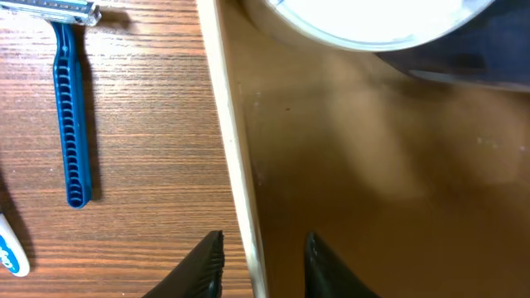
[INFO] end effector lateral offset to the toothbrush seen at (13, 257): 16.1 cm left
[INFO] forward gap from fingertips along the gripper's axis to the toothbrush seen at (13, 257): 5.2 cm
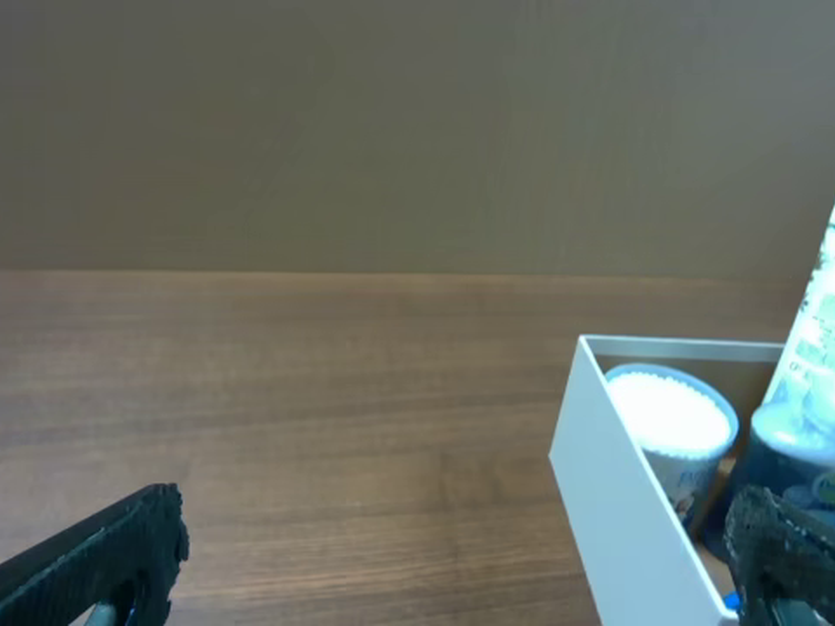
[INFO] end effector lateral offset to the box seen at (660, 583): 8.6 cm right
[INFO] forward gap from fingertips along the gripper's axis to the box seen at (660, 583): 9.4 cm
